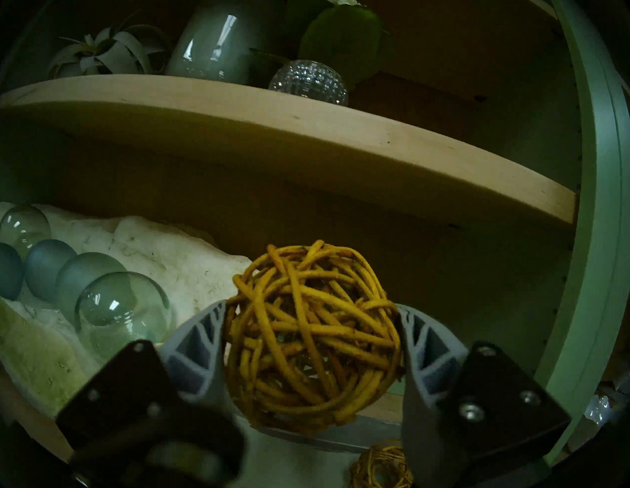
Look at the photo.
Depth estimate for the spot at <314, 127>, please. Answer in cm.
17.3cm

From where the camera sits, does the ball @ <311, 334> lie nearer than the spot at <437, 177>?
yes

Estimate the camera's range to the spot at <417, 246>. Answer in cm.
44.3cm

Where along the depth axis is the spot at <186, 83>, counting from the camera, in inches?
6.9in

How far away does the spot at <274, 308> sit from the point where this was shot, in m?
0.090m

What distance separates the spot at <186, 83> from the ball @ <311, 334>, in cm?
21.4cm

